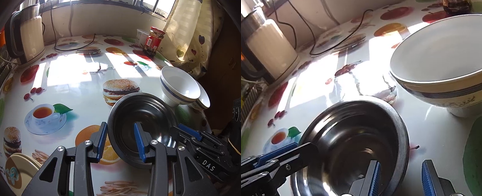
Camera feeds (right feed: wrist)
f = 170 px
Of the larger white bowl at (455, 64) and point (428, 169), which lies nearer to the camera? point (428, 169)
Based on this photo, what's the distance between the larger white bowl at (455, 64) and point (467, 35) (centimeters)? 3.4 centimeters
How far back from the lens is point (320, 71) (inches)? 14.9 inches
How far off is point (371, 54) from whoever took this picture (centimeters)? 31.8 centimeters
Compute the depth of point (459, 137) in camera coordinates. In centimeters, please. 13.7 centimeters
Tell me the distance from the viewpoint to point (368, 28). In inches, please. 16.8 inches
